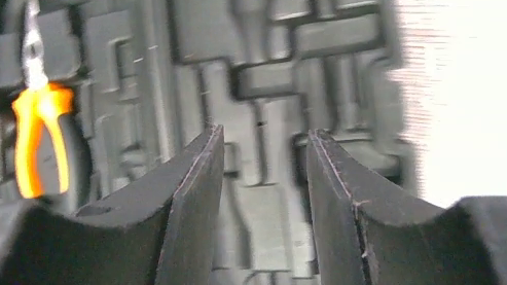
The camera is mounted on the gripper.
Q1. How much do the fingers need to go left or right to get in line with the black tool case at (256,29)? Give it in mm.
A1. The off-center distance of the black tool case at (256,29) from the gripper centerline is 6 millimetres to the left.

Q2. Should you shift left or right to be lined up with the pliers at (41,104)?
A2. In this image, the pliers at (41,104) sit on the gripper's left.

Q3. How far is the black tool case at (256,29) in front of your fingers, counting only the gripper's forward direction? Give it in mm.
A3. The approach-axis offset between the TCP and the black tool case at (256,29) is 106 millimetres.

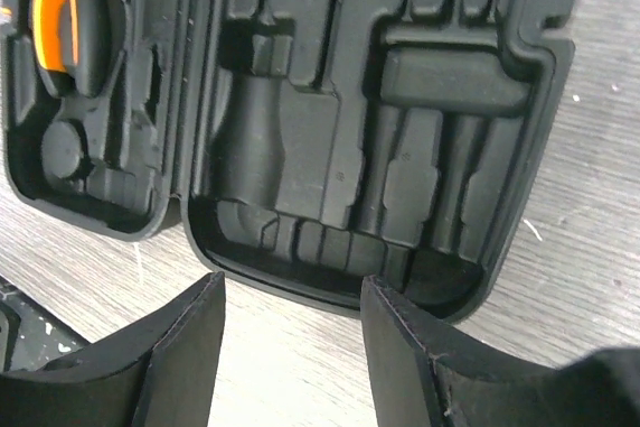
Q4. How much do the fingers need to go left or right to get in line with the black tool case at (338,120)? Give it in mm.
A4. The off-center distance of the black tool case at (338,120) from the gripper centerline is 18 millimetres to the right.

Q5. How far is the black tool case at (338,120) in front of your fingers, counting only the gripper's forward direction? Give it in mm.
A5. The approach-axis offset between the TCP and the black tool case at (338,120) is 65 millimetres.

